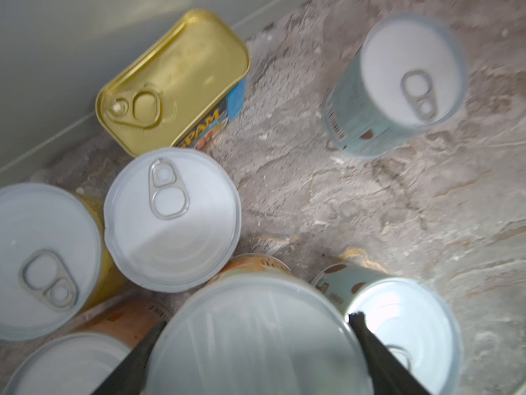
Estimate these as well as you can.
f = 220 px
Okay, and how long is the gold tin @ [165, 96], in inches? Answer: Probably 4.0 in.
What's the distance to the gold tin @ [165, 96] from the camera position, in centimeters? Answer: I'd say 14.3 cm.
